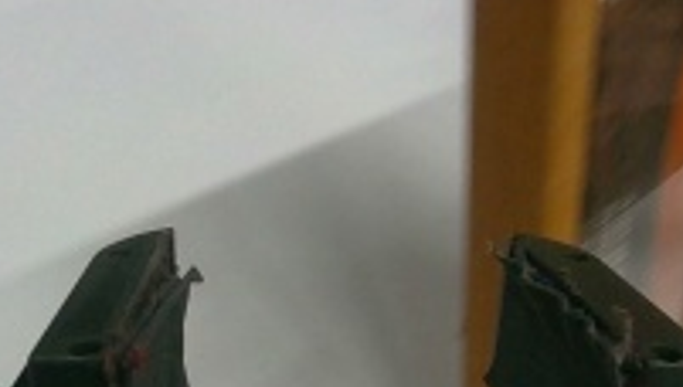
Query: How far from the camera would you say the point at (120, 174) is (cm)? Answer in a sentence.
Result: From the lens, the point at (120, 174) is about 26.8 centimetres away.
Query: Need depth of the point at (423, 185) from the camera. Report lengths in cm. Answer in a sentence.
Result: The camera sees the point at (423, 185) at a depth of 30.9 centimetres.
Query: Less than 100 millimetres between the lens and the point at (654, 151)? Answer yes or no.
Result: No.
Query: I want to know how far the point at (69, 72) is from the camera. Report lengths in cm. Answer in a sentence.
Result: The camera is separated from the point at (69, 72) by 30.2 centimetres.
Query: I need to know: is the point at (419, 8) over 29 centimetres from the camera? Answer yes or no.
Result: Yes.
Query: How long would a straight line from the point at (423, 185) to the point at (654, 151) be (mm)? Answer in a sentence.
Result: Between the point at (423, 185) and the point at (654, 151), the distance is 129 millimetres.
